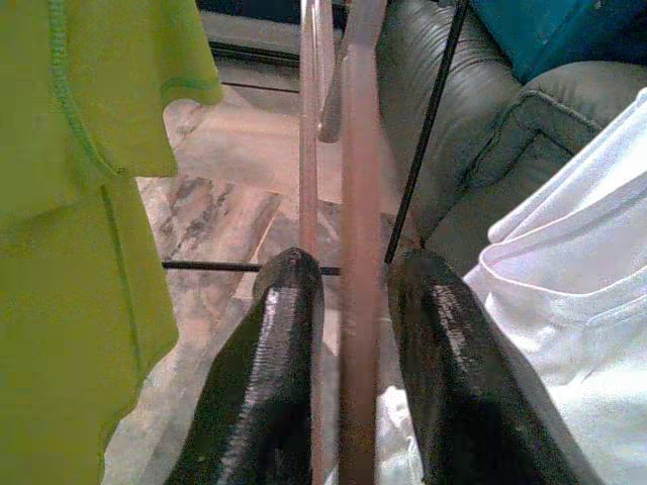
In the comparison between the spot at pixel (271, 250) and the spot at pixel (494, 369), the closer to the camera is the spot at pixel (494, 369).
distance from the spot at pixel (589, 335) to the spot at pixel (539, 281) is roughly 7 cm
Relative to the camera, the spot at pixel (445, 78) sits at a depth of 65 cm.
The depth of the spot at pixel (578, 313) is 26 cm.
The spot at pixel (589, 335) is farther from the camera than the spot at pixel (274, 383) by 20 cm.
